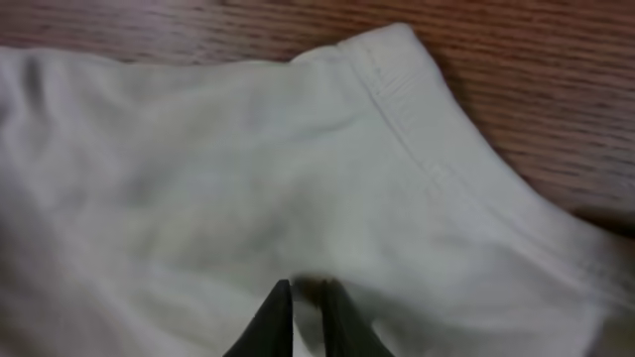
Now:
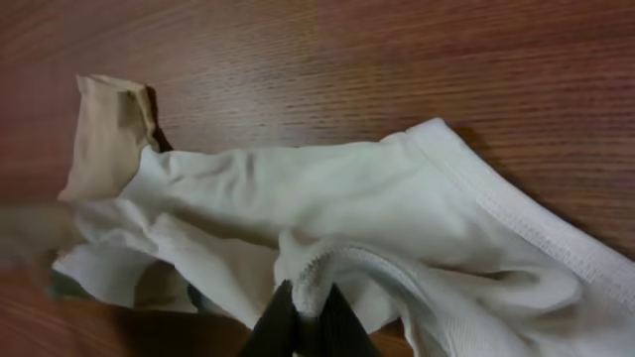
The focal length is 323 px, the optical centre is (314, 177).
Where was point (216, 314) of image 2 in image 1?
out of view
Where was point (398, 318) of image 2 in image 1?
out of view
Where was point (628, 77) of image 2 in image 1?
out of view
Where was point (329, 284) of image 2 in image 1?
moved
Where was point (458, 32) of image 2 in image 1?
out of view
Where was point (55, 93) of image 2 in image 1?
out of view
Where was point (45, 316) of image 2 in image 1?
out of view
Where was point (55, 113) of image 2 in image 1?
out of view
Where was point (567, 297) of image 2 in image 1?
out of view
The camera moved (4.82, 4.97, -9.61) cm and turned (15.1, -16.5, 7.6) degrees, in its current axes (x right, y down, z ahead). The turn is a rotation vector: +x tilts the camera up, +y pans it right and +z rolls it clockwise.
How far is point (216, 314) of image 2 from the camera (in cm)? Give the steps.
Same point in image 1: out of view, so can't triangulate
Estimated depth ~ 20.3 cm
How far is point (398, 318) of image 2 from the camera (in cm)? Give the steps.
Same point in image 1: out of view, so can't triangulate
Estimated depth ~ 15.4 cm
